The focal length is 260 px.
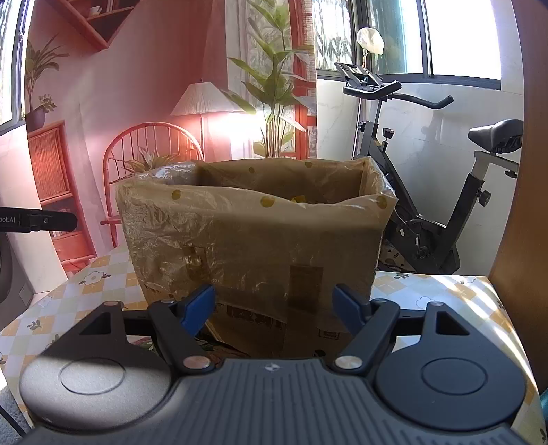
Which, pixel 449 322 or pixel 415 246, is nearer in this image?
pixel 449 322

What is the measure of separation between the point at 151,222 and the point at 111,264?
15.43 inches

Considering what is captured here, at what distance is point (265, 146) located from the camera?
3.353ft

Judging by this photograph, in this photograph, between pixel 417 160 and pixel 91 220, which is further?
pixel 417 160

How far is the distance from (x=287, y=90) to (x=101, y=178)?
809 millimetres

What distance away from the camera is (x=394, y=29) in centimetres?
117.2

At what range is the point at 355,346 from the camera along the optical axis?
0.062 meters

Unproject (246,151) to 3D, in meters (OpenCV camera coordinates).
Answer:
(-0.111, -0.282, 1.001)

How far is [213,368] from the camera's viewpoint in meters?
0.054

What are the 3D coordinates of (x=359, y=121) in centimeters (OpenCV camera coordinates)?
(52.2, -61.8, 143.4)

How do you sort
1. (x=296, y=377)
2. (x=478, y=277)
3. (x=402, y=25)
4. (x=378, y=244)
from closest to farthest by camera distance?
(x=296, y=377) → (x=378, y=244) → (x=478, y=277) → (x=402, y=25)

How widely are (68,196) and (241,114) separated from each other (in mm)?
761

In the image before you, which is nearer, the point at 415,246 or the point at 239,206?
the point at 239,206

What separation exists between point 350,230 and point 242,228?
8.5 centimetres

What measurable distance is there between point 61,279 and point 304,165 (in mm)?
1172

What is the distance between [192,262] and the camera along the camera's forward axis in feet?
0.817

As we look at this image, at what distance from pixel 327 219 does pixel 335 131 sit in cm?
141.0

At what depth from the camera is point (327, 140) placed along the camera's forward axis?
56.66 inches

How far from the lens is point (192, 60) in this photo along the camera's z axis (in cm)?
77.4

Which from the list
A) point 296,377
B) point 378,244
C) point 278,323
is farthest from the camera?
point 278,323

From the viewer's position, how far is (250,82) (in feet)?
2.931

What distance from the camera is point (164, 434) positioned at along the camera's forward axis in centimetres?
3.2

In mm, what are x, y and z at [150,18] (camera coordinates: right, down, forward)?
(-448, -744, 639)
